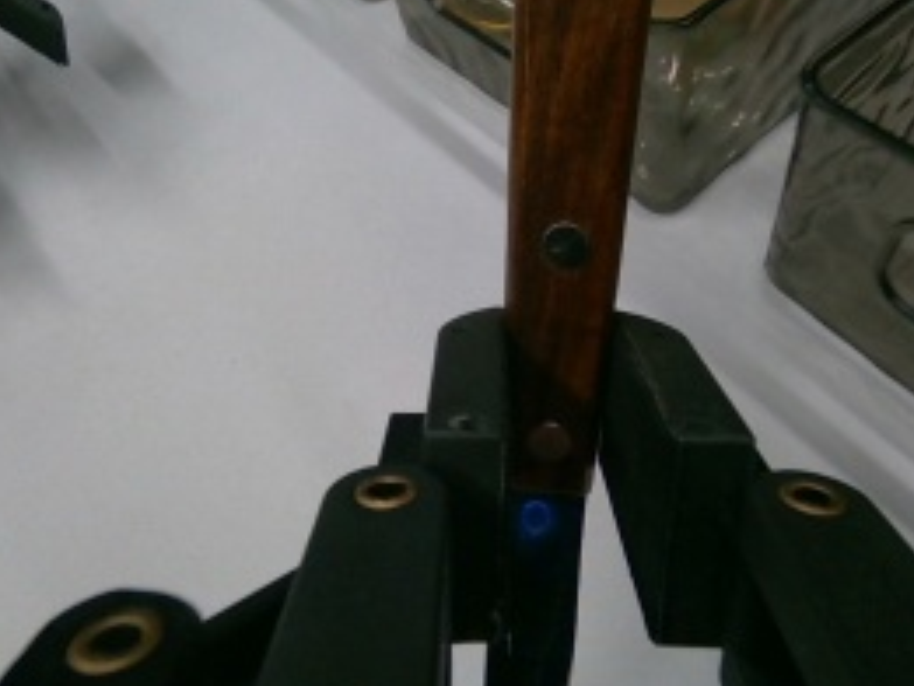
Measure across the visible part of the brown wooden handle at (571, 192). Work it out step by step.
True size ≈ 1.3 cm
Opposite edges: (510, 189), (629, 195)
Size in pixels = √((629 − 510)² + (195 − 189)²) = 119 px
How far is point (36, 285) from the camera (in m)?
0.293
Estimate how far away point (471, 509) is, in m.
0.072
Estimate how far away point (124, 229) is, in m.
0.299
